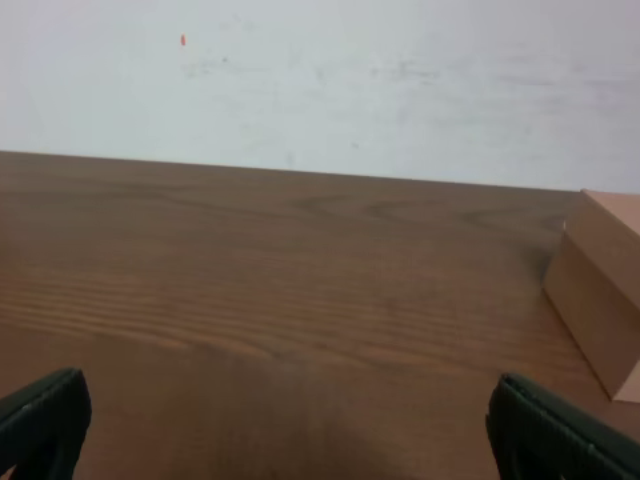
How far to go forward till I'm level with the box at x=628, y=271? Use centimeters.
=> Around 18.1 centimeters
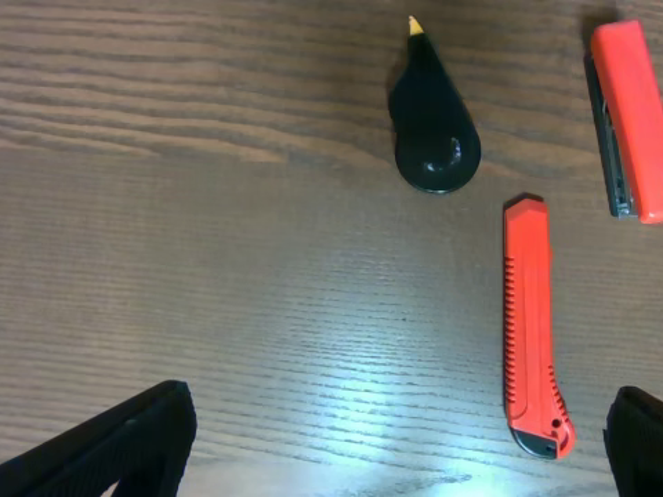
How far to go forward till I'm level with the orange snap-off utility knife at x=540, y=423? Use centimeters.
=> Around 11.3 centimeters
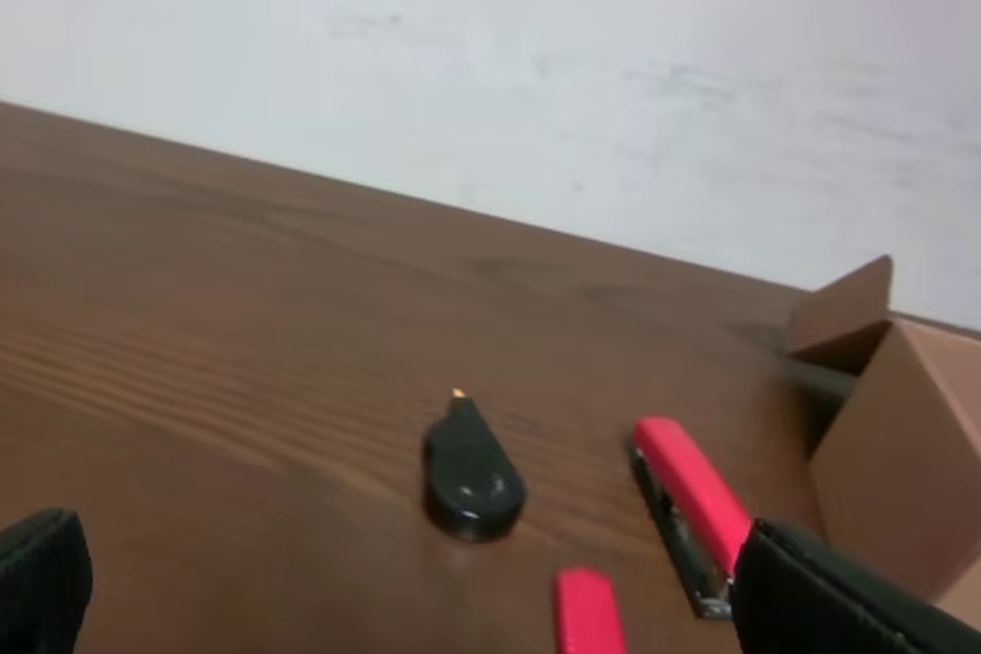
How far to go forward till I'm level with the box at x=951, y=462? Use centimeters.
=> Around 14.8 centimeters
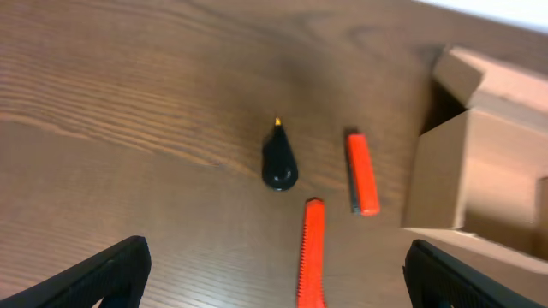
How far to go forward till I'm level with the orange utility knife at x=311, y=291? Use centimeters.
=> Around 15.0 centimeters
